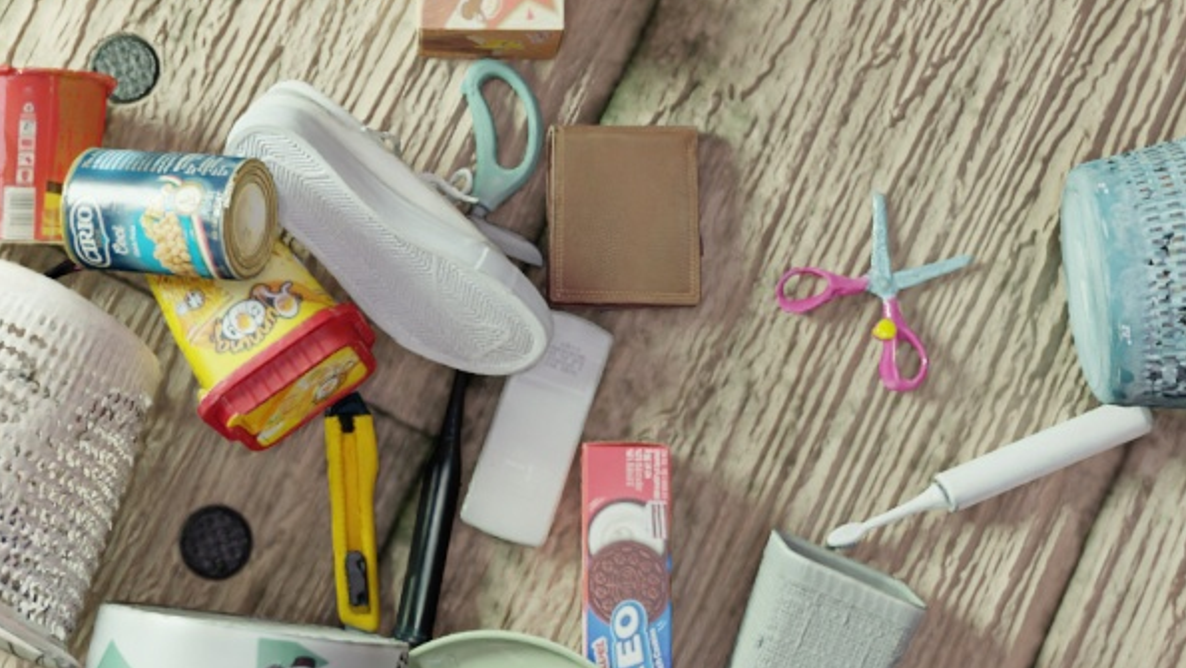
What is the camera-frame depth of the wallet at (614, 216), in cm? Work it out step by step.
Edge pixels: (620, 125), (620, 307)
Physical size across the view: about 11.8 cm
Apparent size = 307 - 125 = 182 px
Focal length: about 1830 px
Distance = focal length * physical size / apparent size = 1830 * 11.8 / 182 = 118.6 cm
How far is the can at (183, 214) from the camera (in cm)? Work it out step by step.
Edge pixels: (60, 208), (279, 224)
Physical size across the view: about 13.1 cm
Apparent size = sqrt((279 - 60)^2 + (224 - 208)^2) = 220 px
Distance = focal length * physical size / apparent size = 1830 * 13.1 / 220 = 109.0 cm
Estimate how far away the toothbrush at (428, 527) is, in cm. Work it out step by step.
Edge pixels: (461, 373), (412, 645)
Physical size across the view: about 17.7 cm
Apparent size = sqrt((461 - 412)^2 + (645 - 373)^2) = 276 px
Distance = focal length * physical size / apparent size = 1830 * 17.7 / 276 = 117.4 cm
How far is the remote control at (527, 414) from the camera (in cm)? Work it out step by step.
Edge pixels: (571, 313), (497, 538)
Physical size across the view: about 15.3 cm
Apparent size = sqrt((571 - 497)^2 + (538 - 313)^2) = 237 px
Distance = focal length * physical size / apparent size = 1830 * 15.3 / 237 = 118.1 cm
